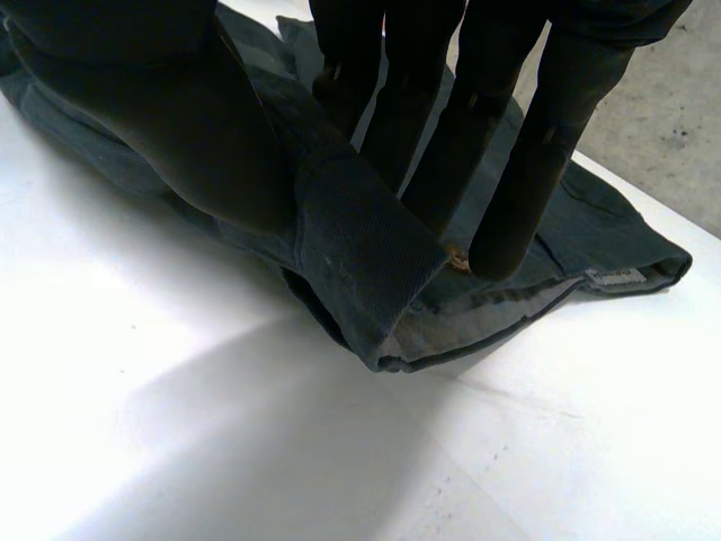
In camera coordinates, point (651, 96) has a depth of 54 cm.
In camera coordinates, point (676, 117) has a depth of 53 cm.
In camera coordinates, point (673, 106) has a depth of 53 cm.
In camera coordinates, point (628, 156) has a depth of 57 cm.
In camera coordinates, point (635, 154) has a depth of 57 cm.
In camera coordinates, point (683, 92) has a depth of 51 cm.
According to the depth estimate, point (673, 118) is 53 cm from the camera.
